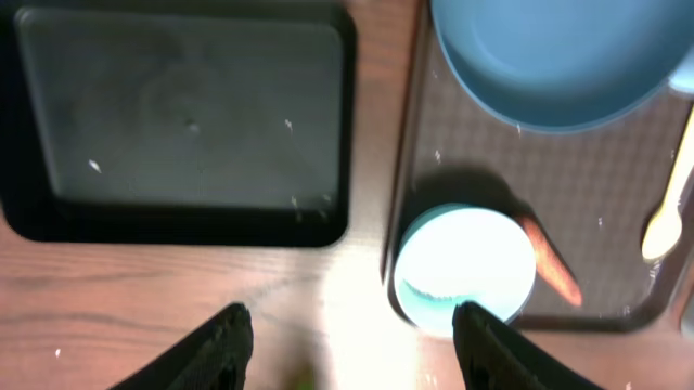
Prompt: If you kept only the pixel columns with index below width / 2, would the orange carrot still be visible?
Response: no

Prompt: Of right or left, which half of the picture contains the part of the small bowl near (466, 258)?
Response: right

Prompt: Which side of centre would the orange carrot appear on in a copy of this photo wrongly mirrored left-to-right once, left or right?
Response: left

Prompt: If the image were flipped top to bottom before planning, on which side, right or left, would the small bowl near (466, 258) appear?
Response: right

